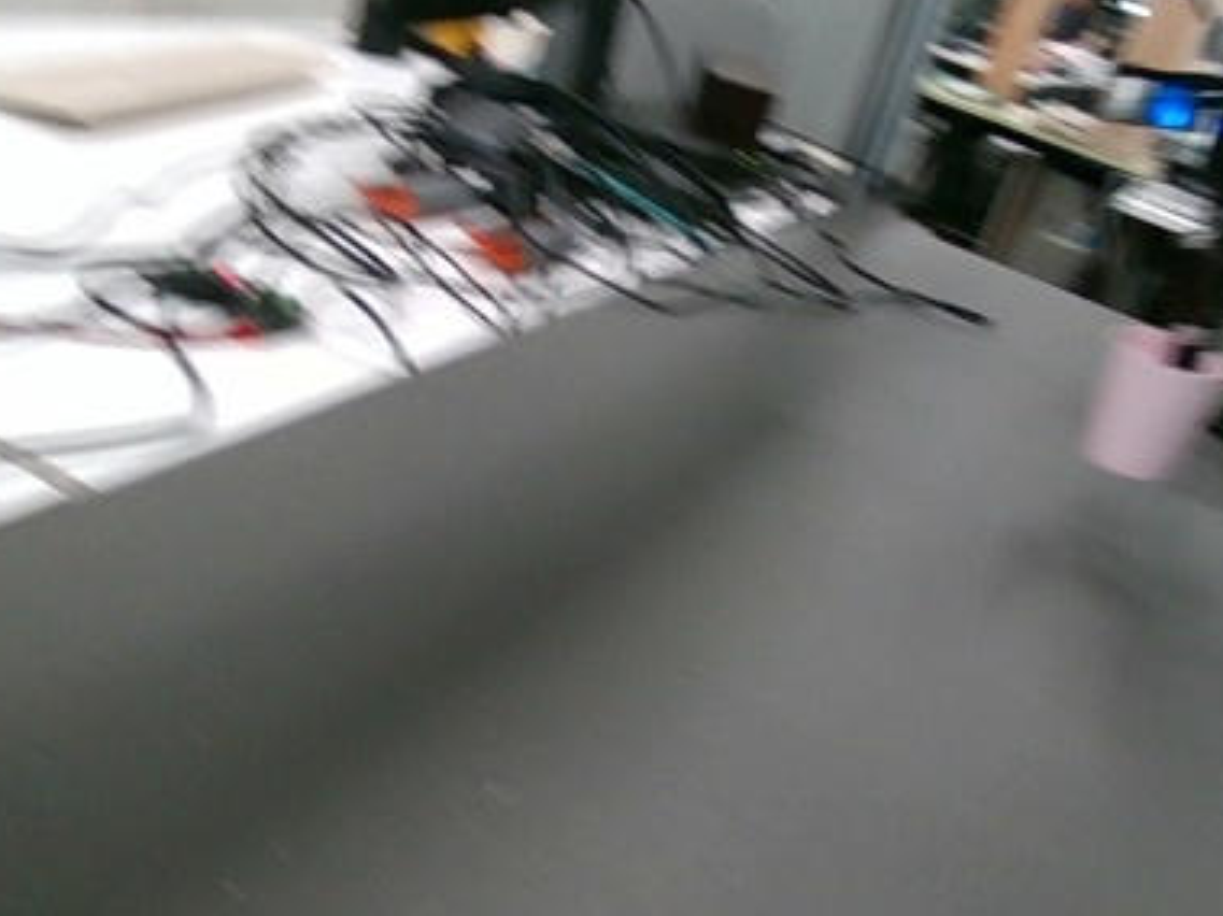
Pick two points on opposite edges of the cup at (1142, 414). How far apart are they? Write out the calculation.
Actual size ≈ 12.7 cm
Edge pixels: (1109, 470), (1193, 329)
Apparent size = √((1193 − 1109)² + (470 − 329)²) = 164 px
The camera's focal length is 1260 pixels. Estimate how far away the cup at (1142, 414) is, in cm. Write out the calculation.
Distance = focal length × actual size / apparent size = 1260 × 12.7 / 164 = 97.6 cm
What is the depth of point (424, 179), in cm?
105.3
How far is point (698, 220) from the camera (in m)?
1.19
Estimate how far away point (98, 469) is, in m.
0.59
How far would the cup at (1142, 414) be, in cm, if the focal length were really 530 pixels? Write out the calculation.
Distance = focal length × actual size / apparent size = 530 × 12.7 / 164 = 41.0 cm
